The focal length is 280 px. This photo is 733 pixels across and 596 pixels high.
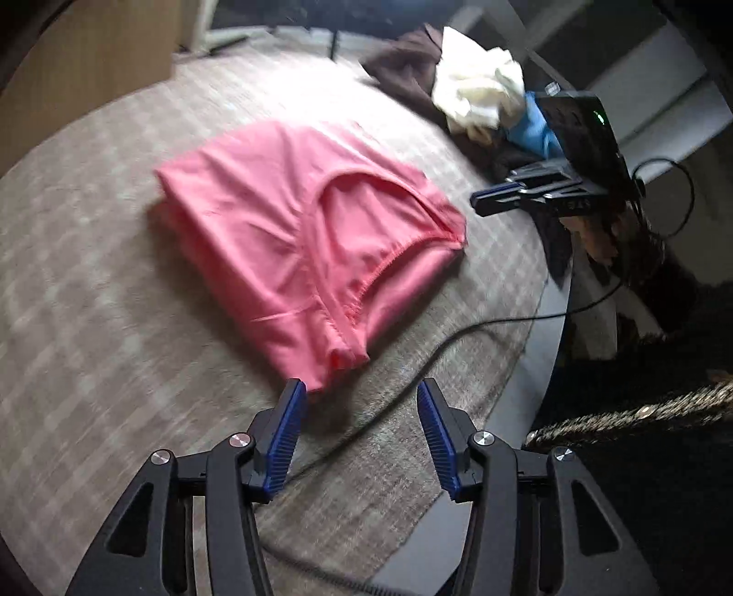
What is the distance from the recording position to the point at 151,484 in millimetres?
49

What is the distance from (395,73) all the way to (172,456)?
22.94 inches

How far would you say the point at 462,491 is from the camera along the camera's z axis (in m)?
0.064

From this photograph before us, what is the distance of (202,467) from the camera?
0.211 feet

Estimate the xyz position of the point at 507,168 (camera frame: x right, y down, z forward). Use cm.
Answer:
(25.4, -24.6, 40.2)

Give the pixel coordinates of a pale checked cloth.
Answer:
(91, 320)

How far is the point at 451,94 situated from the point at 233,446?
531 millimetres

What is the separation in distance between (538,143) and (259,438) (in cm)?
56.9

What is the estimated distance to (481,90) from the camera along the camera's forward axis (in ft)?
1.084

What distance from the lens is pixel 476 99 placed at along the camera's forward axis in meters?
0.339

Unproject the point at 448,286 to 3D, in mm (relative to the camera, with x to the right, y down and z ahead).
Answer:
(96, -25, 306)

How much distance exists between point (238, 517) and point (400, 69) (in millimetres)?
594

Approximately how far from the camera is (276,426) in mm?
84

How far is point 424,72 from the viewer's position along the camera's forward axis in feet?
1.216

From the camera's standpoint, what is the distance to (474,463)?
0.232 ft
